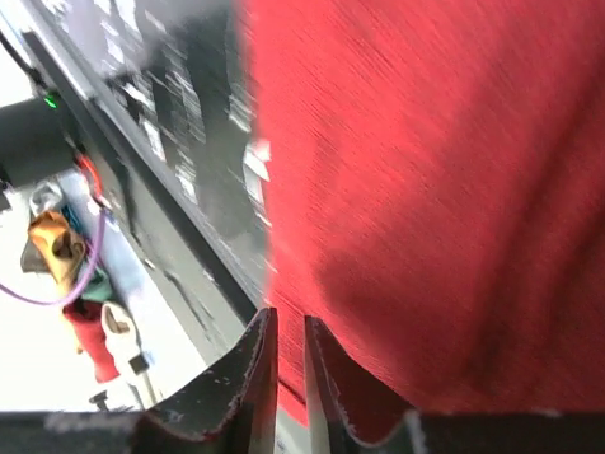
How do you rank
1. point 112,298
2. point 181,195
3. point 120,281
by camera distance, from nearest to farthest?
point 181,195 < point 120,281 < point 112,298

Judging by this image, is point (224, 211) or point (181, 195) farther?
point (181, 195)

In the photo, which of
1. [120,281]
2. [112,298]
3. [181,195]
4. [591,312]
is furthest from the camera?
[112,298]

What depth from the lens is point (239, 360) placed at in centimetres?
10.3

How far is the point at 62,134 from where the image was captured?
0.37 metres

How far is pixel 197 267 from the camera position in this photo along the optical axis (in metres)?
0.28

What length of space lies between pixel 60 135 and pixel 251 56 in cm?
28.4

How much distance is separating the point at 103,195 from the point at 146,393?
513 millimetres

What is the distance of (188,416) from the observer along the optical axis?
0.07 m

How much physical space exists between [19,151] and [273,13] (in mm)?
307

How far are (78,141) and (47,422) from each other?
382 millimetres

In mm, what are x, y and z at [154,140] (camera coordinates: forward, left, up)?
(262, 78, 45)

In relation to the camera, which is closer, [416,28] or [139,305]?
[416,28]

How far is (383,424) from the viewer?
70 millimetres

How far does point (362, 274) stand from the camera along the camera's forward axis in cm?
12.6

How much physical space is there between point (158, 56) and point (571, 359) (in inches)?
7.45

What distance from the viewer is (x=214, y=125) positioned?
0.628ft

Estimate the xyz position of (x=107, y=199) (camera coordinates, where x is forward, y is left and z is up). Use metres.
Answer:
(0.393, 0.155, 0.022)

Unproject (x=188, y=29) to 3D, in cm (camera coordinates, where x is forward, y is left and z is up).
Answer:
(17.7, 4.0, 6.9)

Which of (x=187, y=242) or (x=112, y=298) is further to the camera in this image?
(x=112, y=298)

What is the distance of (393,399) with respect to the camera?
82mm

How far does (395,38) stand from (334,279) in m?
0.07

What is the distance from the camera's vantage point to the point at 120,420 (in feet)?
0.12
